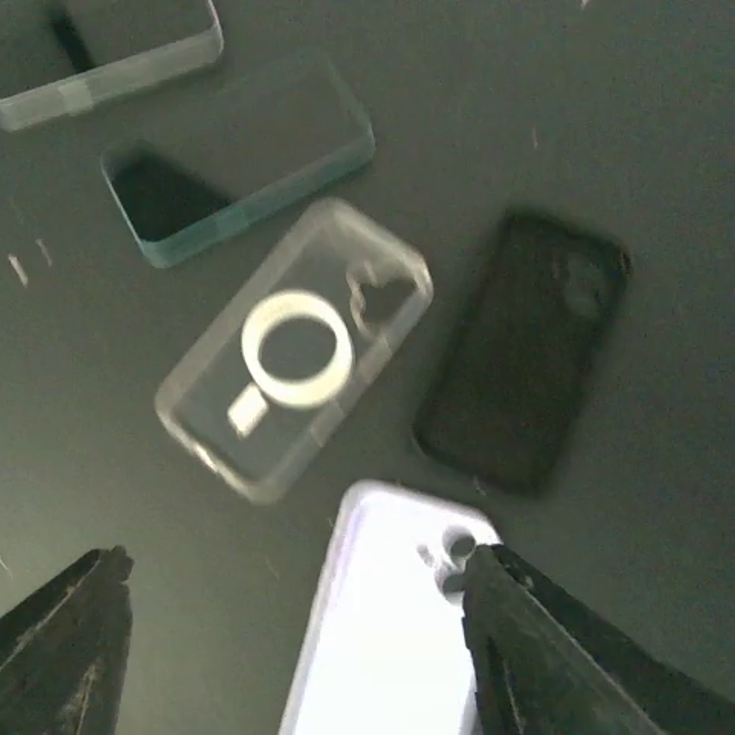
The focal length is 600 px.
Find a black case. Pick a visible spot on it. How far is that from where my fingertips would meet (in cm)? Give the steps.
Where the fingertips would meet: at (297, 578), depth ≈ 9.6 cm
Black case: at (498, 412), depth ≈ 30.3 cm
Ahead = object depth − fingertip depth = 30.3 − 9.6 = 20.7 cm
Right of the fingertips ≈ 10.8 cm
Down from the fingertips ≈ -1.1 cm
Straight-line distance = √(ahead² + right² + down²) = √(20.7² + 10.8² + (-1.1)²) = 23.4 cm
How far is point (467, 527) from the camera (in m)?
0.294
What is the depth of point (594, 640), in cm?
6.2
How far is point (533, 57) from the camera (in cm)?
35.8
